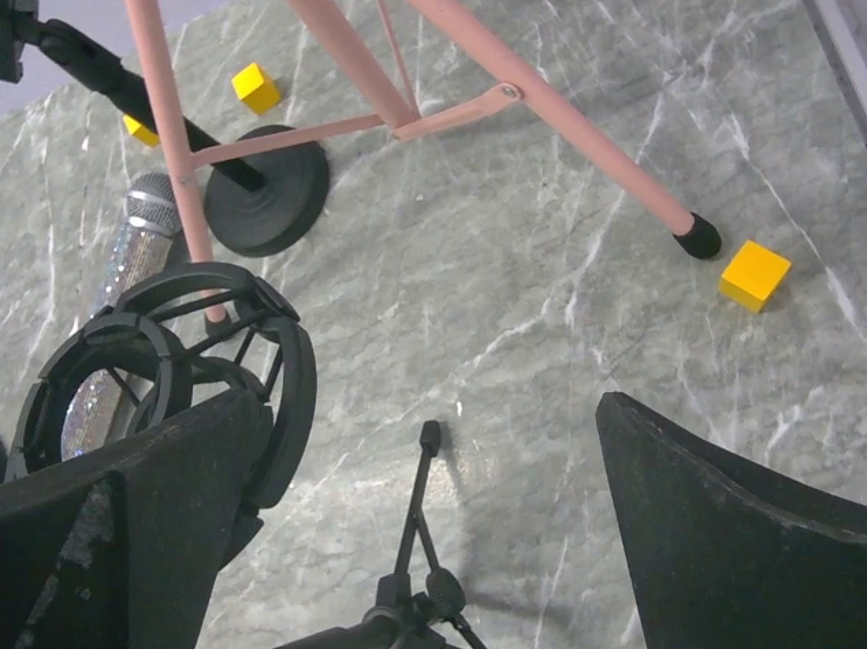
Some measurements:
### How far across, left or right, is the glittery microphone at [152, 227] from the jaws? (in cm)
Left: 22.7 centimeters.

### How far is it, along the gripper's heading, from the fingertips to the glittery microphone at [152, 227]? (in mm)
275 millimeters.

